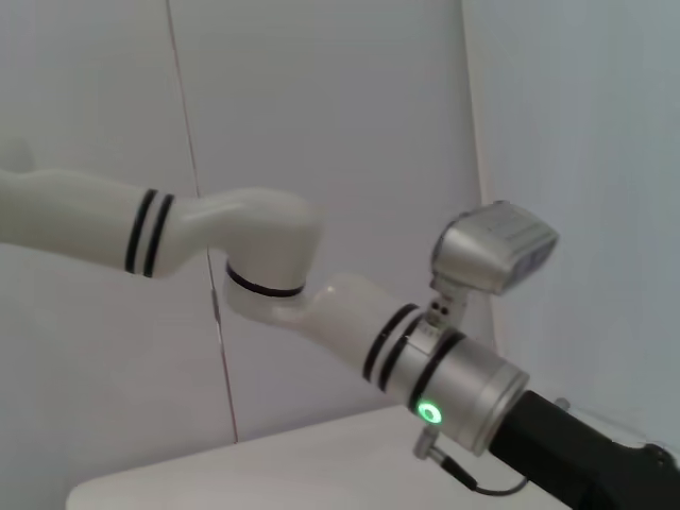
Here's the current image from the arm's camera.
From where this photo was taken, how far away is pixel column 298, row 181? Approximately 32.2 in.
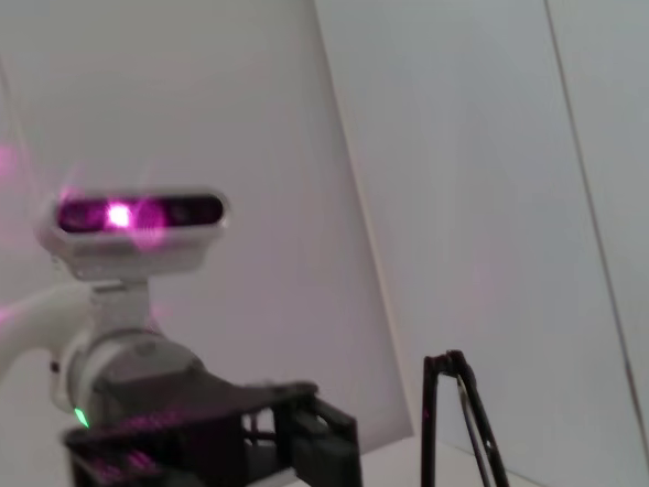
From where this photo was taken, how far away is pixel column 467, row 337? Approximately 29.4 in.
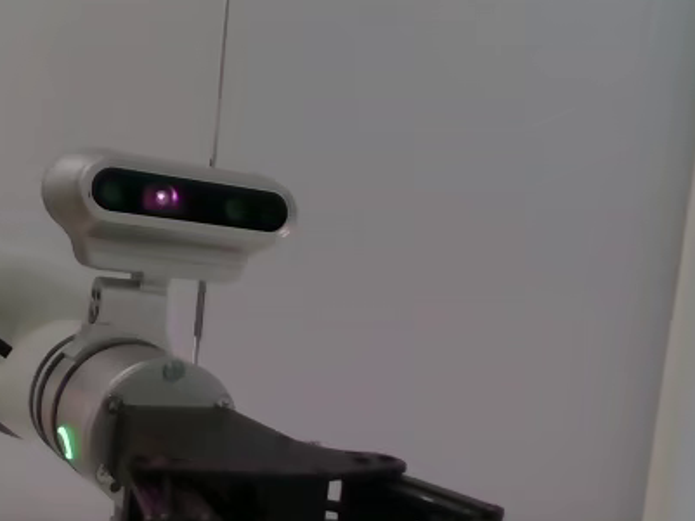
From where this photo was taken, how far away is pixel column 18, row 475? Approximately 29.9 in.
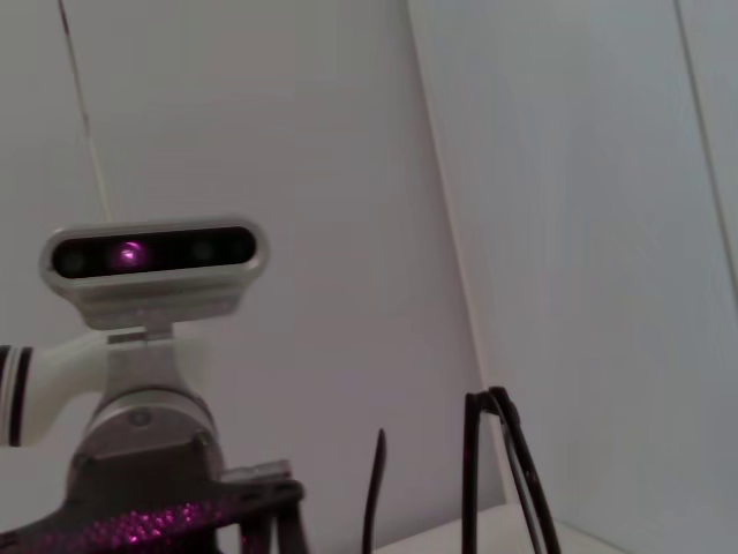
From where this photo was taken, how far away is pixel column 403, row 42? Approximately 33.2 in.
